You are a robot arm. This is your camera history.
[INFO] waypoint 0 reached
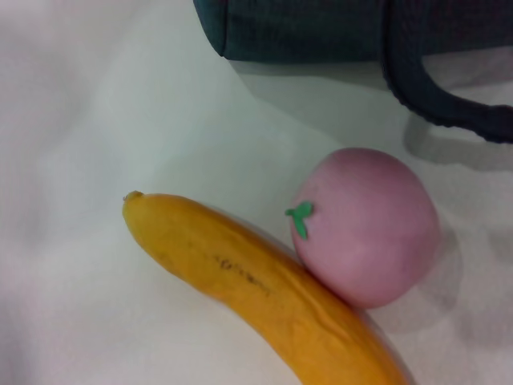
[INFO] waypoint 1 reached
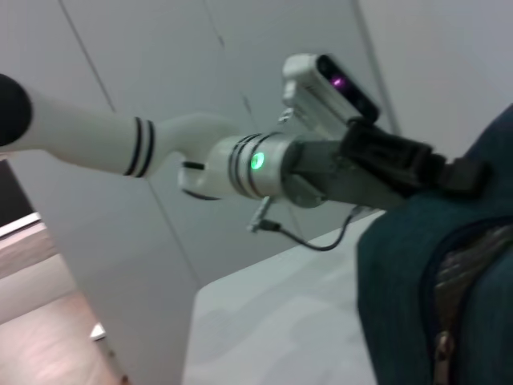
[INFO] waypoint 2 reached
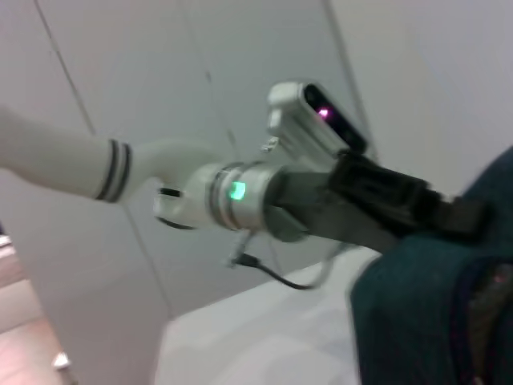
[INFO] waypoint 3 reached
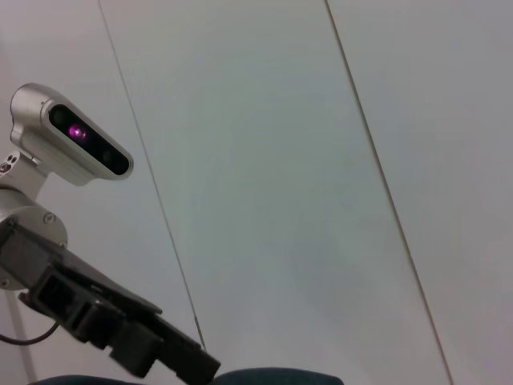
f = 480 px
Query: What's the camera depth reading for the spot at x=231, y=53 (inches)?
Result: 22.7 inches
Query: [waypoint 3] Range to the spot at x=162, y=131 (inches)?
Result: 27.5 inches
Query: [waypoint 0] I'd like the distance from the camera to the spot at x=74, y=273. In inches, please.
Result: 9.8 inches
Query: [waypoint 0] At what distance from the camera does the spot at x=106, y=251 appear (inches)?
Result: 9.9 inches
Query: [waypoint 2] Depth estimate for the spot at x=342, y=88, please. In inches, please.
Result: 52.7 inches
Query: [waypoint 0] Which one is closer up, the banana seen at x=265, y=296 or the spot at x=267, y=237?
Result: The banana seen at x=265, y=296
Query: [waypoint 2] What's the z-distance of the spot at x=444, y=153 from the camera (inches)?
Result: 38.6 inches
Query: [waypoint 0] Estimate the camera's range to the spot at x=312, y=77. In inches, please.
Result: 10.7 inches
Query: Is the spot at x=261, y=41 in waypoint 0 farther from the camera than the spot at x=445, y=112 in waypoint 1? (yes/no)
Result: No
